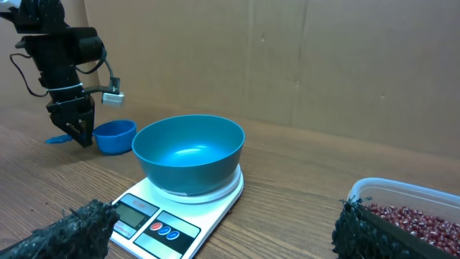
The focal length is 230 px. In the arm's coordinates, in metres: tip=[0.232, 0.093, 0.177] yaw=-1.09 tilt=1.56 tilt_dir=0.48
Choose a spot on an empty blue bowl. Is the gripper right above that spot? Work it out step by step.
Empty blue bowl: pixel (188, 155)
Spot straight below the gripper: below the image
Error right in the image ≈ -0.071 m
Error up in the image ≈ 0.291 m
Image right, in the arm's axes = (cos(yaw), sin(yaw)) = (cos(-1.09), sin(-1.09)) = (0.462, -0.887)
Image up, in the arm's axes = (-sin(yaw), cos(yaw)) = (0.887, 0.462)
Move = error right × image right + error up × image up = -0.071 × (0.462, -0.887) + 0.291 × (0.887, 0.462) = (0.225, 0.197) m
Goal = tip + move = (0.232, 0.093) + (0.225, 0.197) = (0.457, 0.290) m
Distance to move = √(0.225² + 0.197²) = 0.299 m
Lined up (within 0.02 m)? 0.299 ≥ 0.02, so no
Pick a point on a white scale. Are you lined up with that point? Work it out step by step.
White scale: pixel (155, 215)
Spot straight below the gripper: below the image
Error right in the image ≈ -0.099 m
Error up in the image ≈ 0.169 m
Image right, in the arm's axes = (cos(yaw), sin(yaw)) = (cos(-1.09), sin(-1.09)) = (0.462, -0.887)
Image up, in the arm's axes = (-sin(yaw), cos(yaw)) = (0.887, 0.462)
Move = error right × image right + error up × image up = -0.099 × (0.462, -0.887) + 0.169 × (0.887, 0.462) = (0.104, 0.166) m
Goal = tip + move = (0.232, 0.093) + (0.104, 0.166) = (0.336, 0.259) m
Distance to move = √(0.104² + 0.166²) = 0.196 m
Lined up (within 0.02 m)? 0.196 ≥ 0.02, so no
